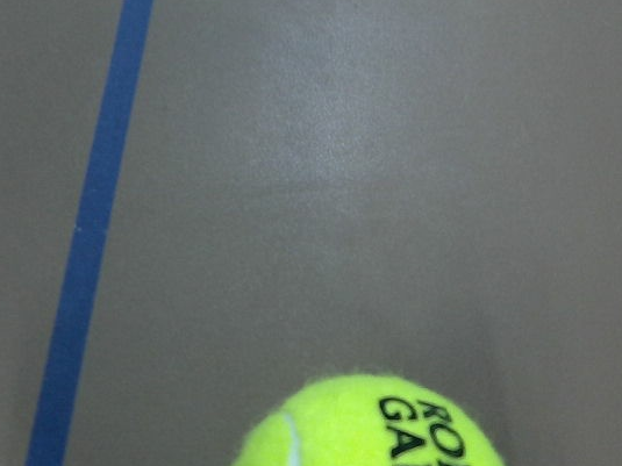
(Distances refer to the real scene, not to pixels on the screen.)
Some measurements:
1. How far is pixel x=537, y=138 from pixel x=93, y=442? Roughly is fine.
19 centimeters
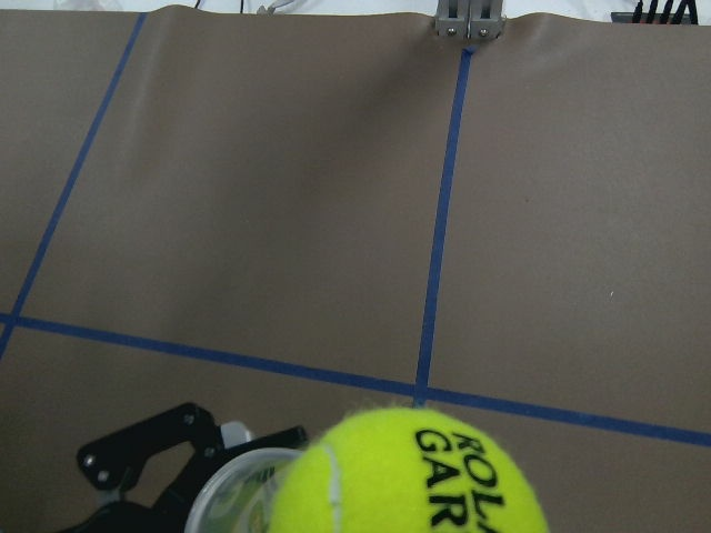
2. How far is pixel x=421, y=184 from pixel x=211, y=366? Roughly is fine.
26 centimeters
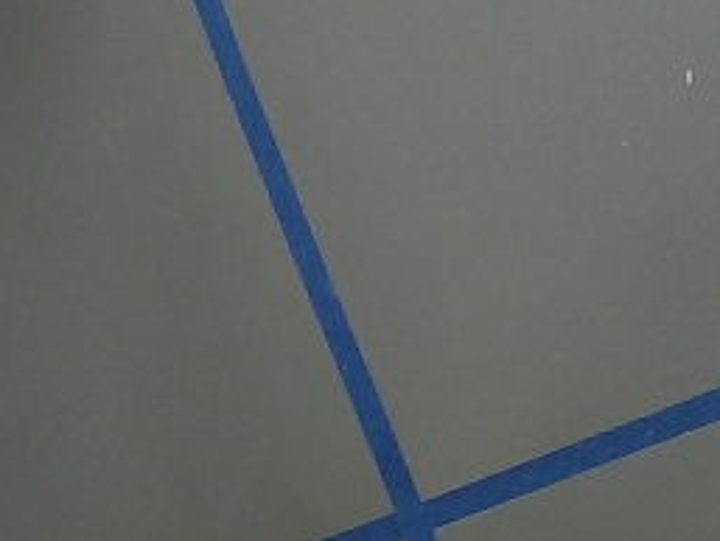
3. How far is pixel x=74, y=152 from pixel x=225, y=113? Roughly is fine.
6 centimeters
